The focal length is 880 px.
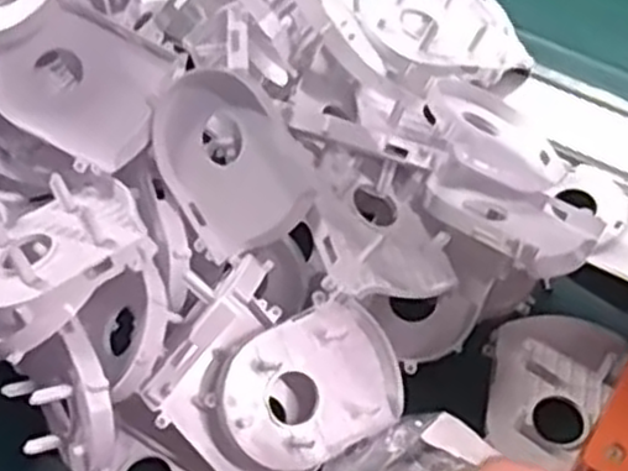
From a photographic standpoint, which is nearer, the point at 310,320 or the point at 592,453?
the point at 592,453

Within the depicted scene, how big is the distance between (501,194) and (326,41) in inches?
4.58

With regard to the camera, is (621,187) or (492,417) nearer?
(492,417)

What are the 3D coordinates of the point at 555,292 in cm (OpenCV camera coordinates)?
(12.3, 3.0, 45.4)

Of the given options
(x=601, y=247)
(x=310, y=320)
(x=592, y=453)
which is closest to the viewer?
(x=592, y=453)

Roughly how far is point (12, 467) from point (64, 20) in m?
0.209

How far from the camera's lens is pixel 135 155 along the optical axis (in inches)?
16.45

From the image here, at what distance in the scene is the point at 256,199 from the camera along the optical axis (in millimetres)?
409

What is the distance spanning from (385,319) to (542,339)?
77mm

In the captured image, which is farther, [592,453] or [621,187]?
[621,187]

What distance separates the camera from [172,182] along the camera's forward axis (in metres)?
0.422

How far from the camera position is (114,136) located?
41.3 cm

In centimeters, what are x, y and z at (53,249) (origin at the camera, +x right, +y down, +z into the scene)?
(-11.3, 0.6, 38.1)

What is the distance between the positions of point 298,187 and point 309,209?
0.011 m

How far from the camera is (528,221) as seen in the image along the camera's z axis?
1.425 feet

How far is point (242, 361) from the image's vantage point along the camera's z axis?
1.266 ft

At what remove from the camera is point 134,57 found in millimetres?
419

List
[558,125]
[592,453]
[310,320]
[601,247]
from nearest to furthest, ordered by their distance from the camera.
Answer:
[592,453] → [310,320] → [601,247] → [558,125]

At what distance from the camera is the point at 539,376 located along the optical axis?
1.375 ft

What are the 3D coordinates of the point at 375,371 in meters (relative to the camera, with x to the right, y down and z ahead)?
(0.028, 0.063, 0.407)

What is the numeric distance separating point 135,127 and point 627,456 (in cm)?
25.7

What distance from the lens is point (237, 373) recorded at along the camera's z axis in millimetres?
384
